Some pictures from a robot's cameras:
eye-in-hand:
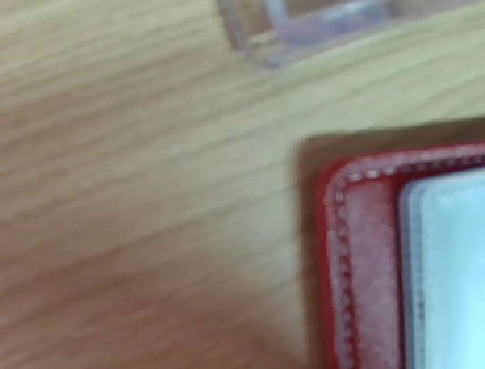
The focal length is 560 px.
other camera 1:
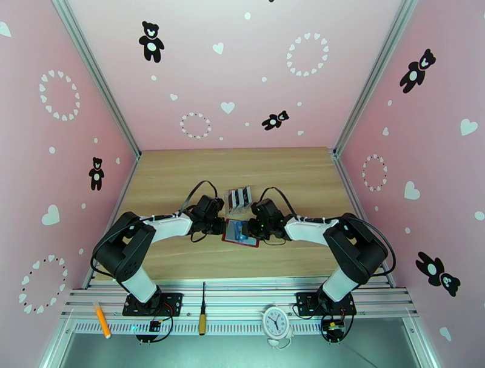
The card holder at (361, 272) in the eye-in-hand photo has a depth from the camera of 8.9 centimeters.
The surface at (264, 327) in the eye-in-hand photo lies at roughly 8.9 centimeters from the camera.
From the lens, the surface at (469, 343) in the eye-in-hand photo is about 9.1 centimeters away.
